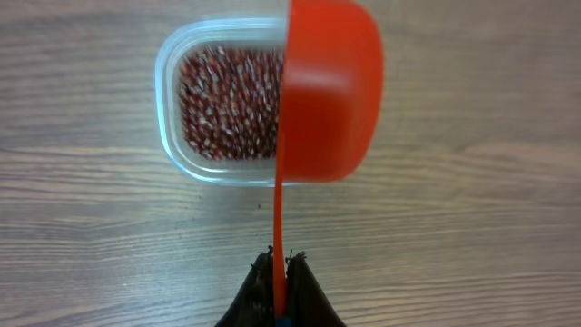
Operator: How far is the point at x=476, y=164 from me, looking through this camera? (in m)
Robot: About 0.327m.
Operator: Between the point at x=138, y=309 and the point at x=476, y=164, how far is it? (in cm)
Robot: About 39.7cm.
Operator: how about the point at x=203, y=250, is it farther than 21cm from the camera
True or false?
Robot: True.
